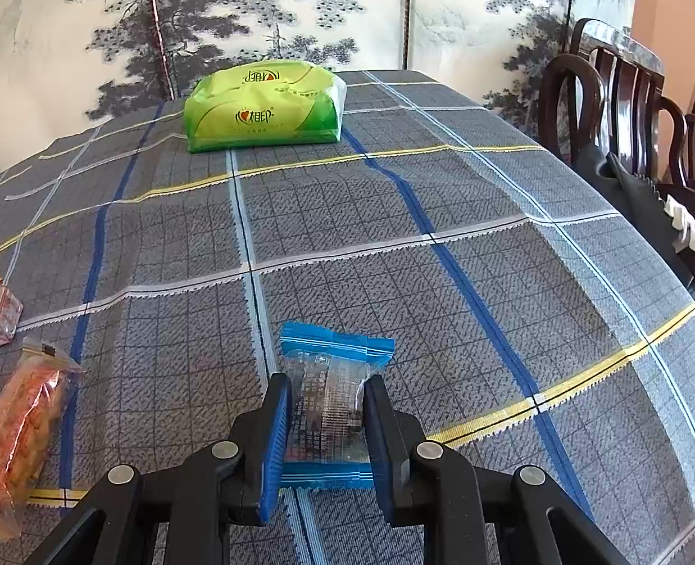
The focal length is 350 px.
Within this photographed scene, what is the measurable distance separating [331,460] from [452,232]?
142mm

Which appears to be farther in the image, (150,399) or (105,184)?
(105,184)

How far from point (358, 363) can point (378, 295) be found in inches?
2.03

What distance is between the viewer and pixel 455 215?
0.206m

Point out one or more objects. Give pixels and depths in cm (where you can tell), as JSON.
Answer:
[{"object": "green tissue pack", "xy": [266, 107], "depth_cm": 24.2}, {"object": "orange crumbly packet", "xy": [23, 422]}, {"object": "blue-edged clear snack packet", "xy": [332, 392]}]

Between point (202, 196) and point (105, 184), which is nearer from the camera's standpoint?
point (202, 196)

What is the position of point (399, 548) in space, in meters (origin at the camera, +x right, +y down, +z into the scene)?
(0.018, 0.086, 0.087)

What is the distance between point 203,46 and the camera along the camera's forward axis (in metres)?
0.461

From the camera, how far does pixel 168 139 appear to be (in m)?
0.293

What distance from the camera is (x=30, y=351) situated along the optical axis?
0.120 metres

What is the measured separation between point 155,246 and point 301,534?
172 millimetres

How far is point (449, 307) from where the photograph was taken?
0.512 feet

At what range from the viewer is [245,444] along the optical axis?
77mm

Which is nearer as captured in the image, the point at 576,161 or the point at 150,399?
the point at 150,399

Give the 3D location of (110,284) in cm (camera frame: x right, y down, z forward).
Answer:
(-13.3, 0.0, 16.3)

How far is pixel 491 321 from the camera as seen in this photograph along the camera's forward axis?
0.151 metres

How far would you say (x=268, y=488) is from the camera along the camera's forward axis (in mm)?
67
